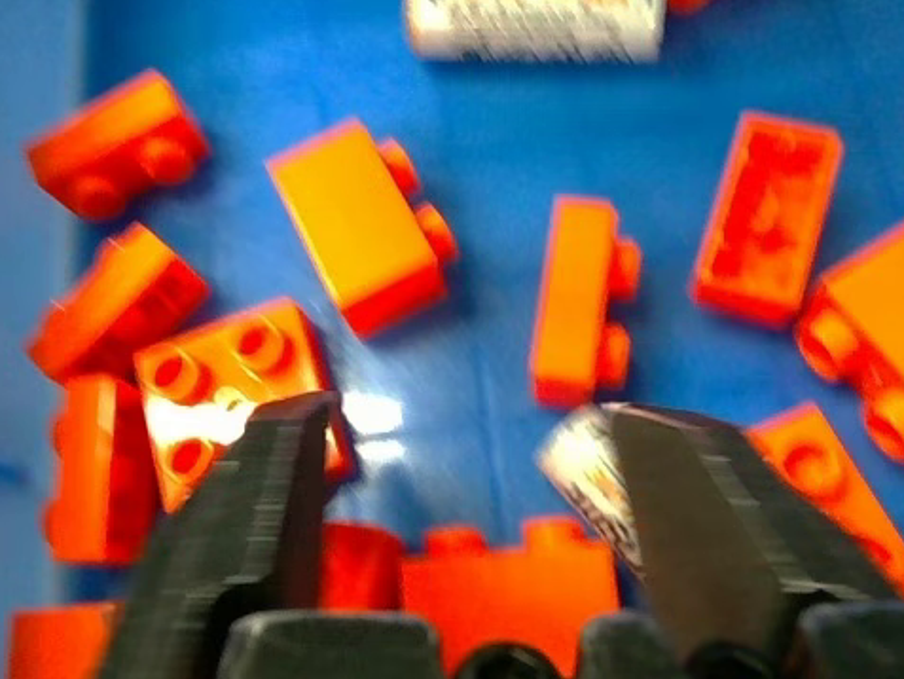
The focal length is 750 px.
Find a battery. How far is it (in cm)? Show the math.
Pixel: (594, 16)
Edges: (404, 17), (664, 17)
Span in pixels = 664 - 404 = 260 px
True span ≈ 4.8 cm
Depth = focal length · true span / span in pixels = 750 · 4.8 / 260 = 13.8 cm
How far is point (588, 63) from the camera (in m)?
0.14
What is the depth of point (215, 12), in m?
0.16
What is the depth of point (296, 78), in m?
0.15
